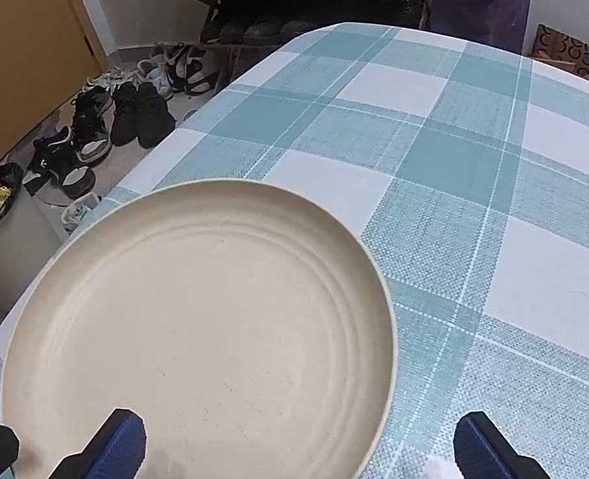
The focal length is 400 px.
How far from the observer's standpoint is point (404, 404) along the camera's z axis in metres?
0.15

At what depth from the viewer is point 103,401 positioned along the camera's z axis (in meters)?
0.17

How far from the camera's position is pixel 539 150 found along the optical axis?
9.73 inches

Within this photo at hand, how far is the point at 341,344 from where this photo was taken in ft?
0.54

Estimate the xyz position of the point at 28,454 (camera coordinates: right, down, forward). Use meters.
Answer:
(-0.129, 0.096, 0.137)

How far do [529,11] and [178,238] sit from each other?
101.6cm

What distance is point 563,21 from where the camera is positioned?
2.320 feet

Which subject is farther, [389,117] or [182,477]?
[389,117]

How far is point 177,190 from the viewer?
22.1 centimetres

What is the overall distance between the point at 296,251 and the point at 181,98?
4.156 ft

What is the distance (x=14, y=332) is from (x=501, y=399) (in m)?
0.25

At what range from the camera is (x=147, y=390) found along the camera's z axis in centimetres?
17.1

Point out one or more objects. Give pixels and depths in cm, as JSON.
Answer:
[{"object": "large cream plate", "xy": [197, 352], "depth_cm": 17.9}, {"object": "teal checked tablecloth", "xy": [540, 248], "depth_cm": 19.3}]

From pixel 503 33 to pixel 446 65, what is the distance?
48.8 cm

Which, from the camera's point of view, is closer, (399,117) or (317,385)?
(317,385)

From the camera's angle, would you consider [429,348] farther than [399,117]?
No

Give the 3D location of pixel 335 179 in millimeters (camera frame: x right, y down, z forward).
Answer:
(26, -38, 247)

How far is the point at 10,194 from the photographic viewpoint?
0.61 metres
